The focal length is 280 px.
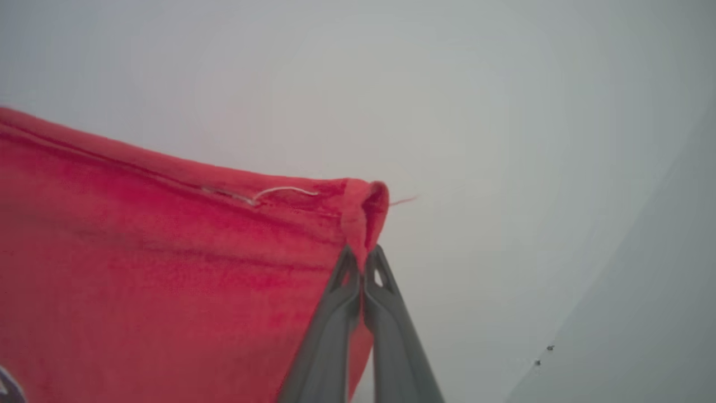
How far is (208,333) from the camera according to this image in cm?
16.5

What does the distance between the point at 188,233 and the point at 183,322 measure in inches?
2.16

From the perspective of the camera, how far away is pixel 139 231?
0.164m

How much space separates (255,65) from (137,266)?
0.266m

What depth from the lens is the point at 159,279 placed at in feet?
0.545

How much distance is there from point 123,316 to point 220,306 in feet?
0.197

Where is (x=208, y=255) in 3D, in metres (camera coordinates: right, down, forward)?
(-0.089, 0.033, 0.165)

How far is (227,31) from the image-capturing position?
0.328 meters

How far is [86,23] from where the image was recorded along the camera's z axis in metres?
0.301

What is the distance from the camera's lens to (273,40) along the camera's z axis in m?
0.334

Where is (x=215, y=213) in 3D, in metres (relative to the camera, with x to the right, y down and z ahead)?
(-0.083, 0.007, 0.162)

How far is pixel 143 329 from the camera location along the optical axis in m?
0.164

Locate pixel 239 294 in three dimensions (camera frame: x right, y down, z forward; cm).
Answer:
(-7.0, 5.6, 16.4)

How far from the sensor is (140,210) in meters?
0.161

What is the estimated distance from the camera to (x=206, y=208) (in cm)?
16.2
